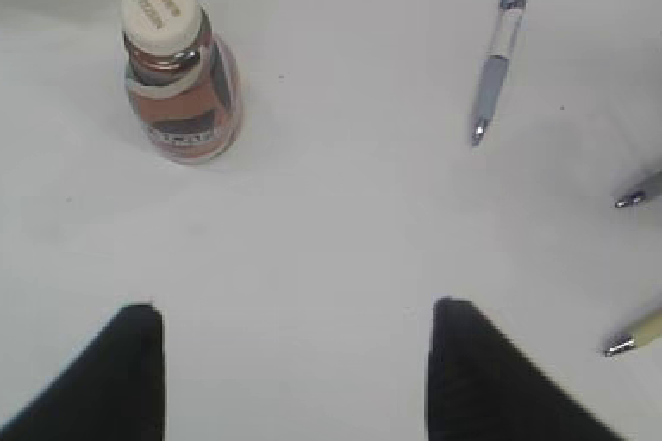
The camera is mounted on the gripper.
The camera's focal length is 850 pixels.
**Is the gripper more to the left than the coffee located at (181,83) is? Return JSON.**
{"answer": false}

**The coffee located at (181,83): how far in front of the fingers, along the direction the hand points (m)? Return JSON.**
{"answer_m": 0.262}

